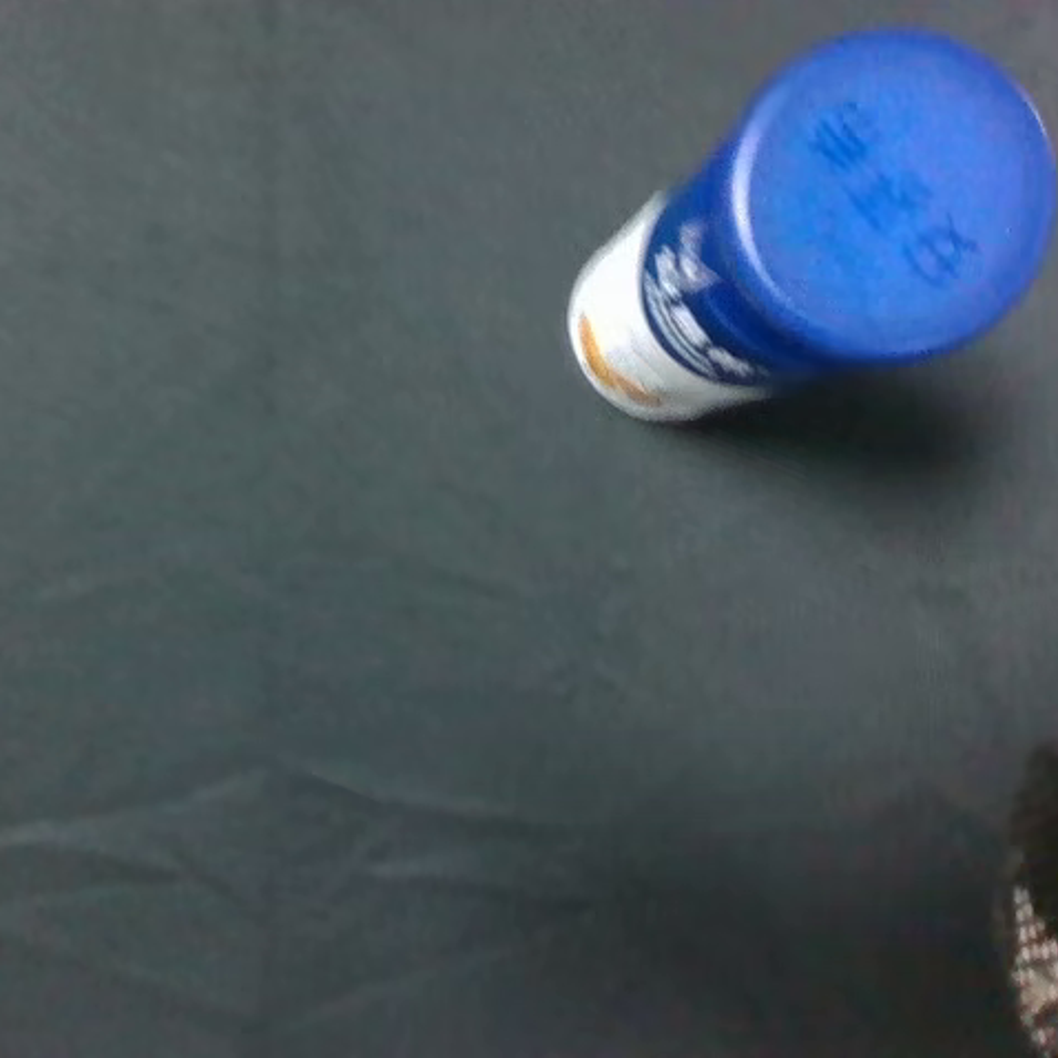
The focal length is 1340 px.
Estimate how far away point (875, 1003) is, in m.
0.375
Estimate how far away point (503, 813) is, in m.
0.373
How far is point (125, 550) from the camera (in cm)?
37.0
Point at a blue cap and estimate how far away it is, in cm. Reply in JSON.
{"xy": [886, 206], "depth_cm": 20.0}
